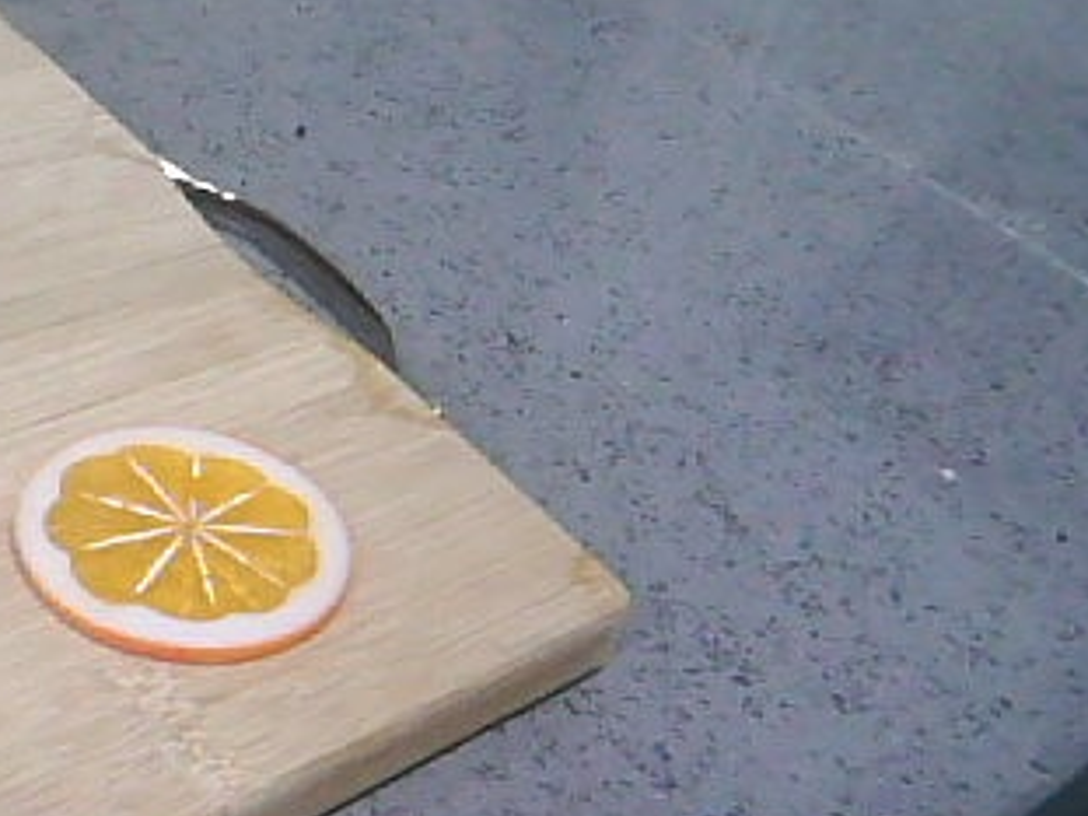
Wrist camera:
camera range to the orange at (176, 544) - 0.296 meters
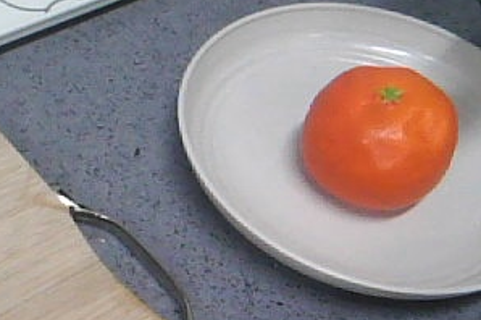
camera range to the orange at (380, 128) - 0.361 meters
